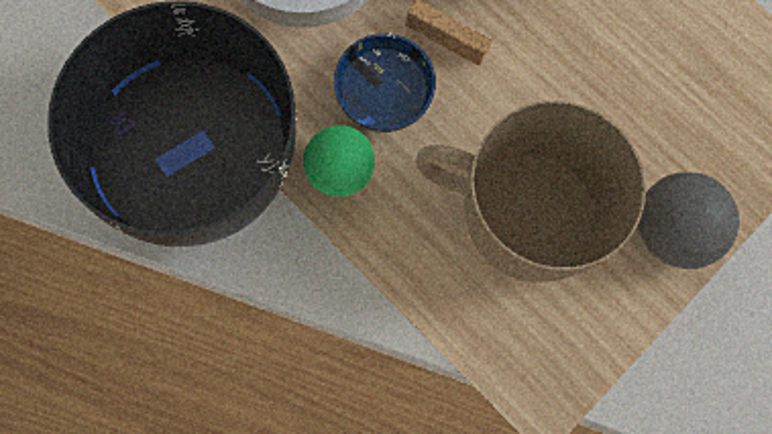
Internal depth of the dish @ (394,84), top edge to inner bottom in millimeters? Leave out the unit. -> 14
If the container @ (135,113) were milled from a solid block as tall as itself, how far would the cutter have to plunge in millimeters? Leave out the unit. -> 68
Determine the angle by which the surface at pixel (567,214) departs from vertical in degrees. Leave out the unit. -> 90
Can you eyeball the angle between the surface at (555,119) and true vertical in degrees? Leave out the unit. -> 2
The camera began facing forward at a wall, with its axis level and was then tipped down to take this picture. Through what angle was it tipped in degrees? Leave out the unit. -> 77
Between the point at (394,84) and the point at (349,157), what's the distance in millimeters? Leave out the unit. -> 76
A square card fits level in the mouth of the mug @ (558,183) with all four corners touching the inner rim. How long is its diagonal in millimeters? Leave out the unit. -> 90
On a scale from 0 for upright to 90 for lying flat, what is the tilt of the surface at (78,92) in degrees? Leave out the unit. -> 4
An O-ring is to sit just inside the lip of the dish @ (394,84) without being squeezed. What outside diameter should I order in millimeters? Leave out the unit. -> 59
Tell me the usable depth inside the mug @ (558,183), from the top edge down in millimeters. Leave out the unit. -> 81
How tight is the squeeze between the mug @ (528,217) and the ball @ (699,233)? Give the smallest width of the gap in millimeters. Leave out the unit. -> 15
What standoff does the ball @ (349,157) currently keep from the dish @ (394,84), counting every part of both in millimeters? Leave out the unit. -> 7
